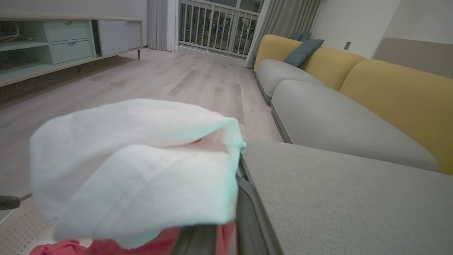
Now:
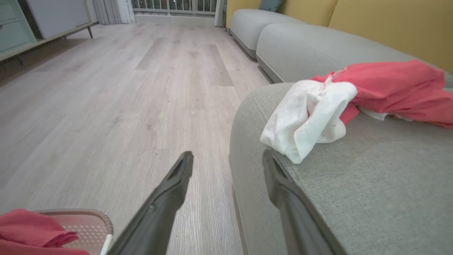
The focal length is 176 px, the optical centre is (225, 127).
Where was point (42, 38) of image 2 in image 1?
[101, 55]
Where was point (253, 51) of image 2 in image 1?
[269, 97]
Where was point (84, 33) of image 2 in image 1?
[134, 54]
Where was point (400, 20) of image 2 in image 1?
[402, 99]
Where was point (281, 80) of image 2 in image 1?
[285, 130]
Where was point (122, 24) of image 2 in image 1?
[167, 52]
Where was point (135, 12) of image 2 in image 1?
[179, 43]
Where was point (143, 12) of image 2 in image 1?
[186, 45]
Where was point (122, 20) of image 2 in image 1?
[167, 48]
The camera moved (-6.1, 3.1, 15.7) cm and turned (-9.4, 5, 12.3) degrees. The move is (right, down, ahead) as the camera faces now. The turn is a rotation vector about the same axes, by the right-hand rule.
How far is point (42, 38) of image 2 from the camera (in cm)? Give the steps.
In image 1: (101, 55)
Lens distortion: too large to triangulate
Estimated depth ≈ 135.6 cm
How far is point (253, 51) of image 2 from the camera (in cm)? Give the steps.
In image 1: (269, 97)
Lens distortion: small
Without the rotation = (269, 97) rotated by (9.4, -5, -12.3) degrees = (244, 60)
Parallax in x = 244 - 253 = -9 px, too small to triangulate
Estimated depth ≈ 168.6 cm
